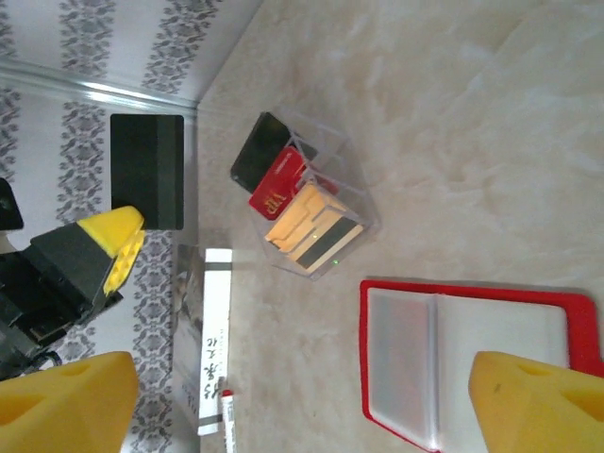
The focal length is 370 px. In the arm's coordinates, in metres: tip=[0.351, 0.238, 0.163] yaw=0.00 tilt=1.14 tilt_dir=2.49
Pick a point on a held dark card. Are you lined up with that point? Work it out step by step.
Held dark card: at (146, 172)
Going straight down, the gripper lands at: (585, 328)
Error right in the picture: about -0.202 m
Error up in the picture: about 0.102 m
Picture right, in the arm's axes = (cos(yaw), sin(yaw)) = (cos(0.00), sin(0.00)) = (1.000, 0.000)
Picture up, in the arm's axes = (-sin(yaw), cos(yaw)) = (0.000, 1.000)
Move = error right * picture right + error up * picture up = -0.202 * (1.000, 0.000) + 0.102 * (0.000, 1.000) = (-0.202, 0.102) m
Target = tip + move = (0.351, 0.238) + (-0.202, 0.102) = (0.149, 0.340) m
Distance to move = sqrt((-0.202)^2 + 0.102^2) = 0.226 m
Lined up (within 0.02 m)? 0.226 >= 0.02, so no
